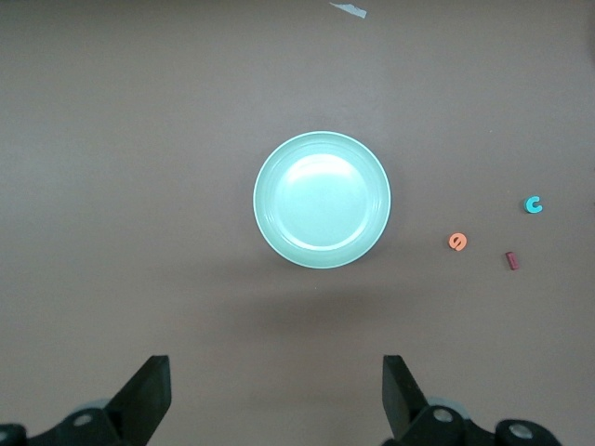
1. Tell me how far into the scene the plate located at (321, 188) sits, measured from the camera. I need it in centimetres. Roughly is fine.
I'd estimate 54 cm.
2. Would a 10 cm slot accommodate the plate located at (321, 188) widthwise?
no
